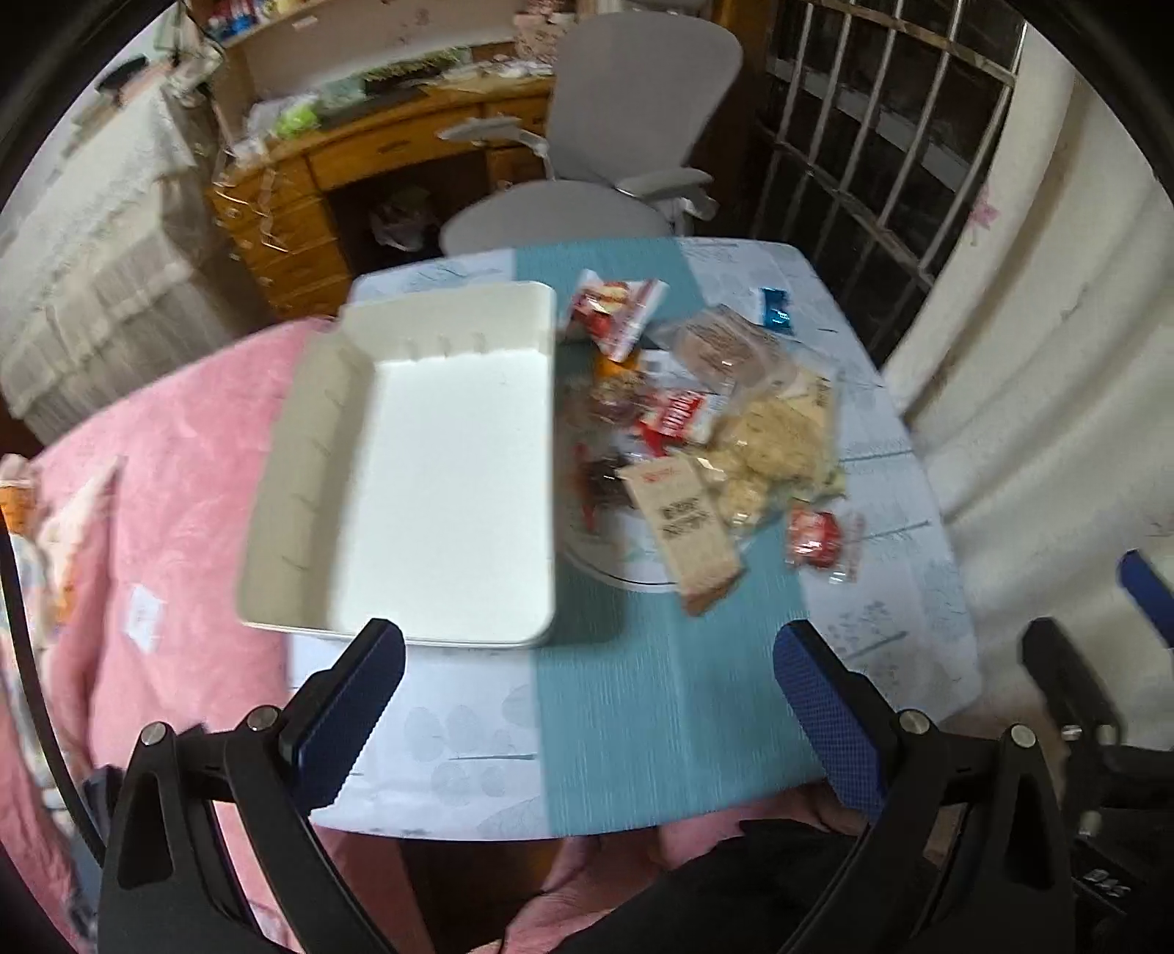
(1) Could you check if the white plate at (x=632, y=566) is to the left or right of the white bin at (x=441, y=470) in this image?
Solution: Right.
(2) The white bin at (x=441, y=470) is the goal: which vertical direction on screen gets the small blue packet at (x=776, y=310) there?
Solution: Down.
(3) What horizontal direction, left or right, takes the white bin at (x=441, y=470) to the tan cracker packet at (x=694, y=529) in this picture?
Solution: Right.
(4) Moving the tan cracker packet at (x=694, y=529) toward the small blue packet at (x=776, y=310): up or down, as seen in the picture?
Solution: Up.
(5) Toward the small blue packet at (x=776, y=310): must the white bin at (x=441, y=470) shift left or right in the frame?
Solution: Right.
